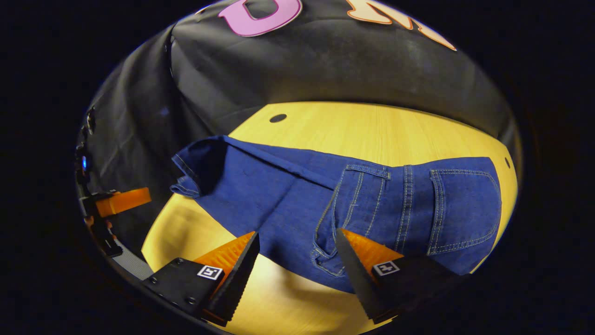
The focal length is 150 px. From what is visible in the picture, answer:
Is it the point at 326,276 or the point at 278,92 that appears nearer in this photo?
the point at 326,276

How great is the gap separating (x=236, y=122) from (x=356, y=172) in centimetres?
54.6

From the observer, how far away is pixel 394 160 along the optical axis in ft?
0.698

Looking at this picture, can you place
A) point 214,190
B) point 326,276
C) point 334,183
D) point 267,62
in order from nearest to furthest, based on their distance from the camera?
point 326,276 < point 334,183 < point 214,190 < point 267,62

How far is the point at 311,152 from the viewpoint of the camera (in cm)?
25.8

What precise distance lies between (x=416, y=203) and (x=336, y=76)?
1.250ft

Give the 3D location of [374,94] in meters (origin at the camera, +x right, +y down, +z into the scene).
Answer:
(0.211, -0.238, 0.325)

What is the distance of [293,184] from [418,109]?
17.11 inches

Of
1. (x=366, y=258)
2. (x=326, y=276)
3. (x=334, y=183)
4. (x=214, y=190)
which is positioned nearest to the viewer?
(x=366, y=258)

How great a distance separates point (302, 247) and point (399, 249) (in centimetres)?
10.8

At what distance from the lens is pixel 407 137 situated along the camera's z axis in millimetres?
240

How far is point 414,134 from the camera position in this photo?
0.241 metres

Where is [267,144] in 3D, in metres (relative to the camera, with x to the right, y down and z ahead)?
(-0.067, -0.068, 0.322)

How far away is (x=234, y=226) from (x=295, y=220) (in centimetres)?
9.3

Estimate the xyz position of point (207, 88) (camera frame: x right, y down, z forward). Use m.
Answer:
(-0.341, -0.353, 0.412)

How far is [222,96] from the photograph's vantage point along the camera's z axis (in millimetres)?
458

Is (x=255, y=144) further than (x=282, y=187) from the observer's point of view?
Yes

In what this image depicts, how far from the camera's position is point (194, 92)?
41.0 centimetres

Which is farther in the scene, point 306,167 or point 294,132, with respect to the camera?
point 294,132

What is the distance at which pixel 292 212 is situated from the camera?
0.190 metres

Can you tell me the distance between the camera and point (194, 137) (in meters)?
0.518

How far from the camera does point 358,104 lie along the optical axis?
1.214 ft

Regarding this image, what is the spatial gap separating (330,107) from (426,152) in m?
0.286
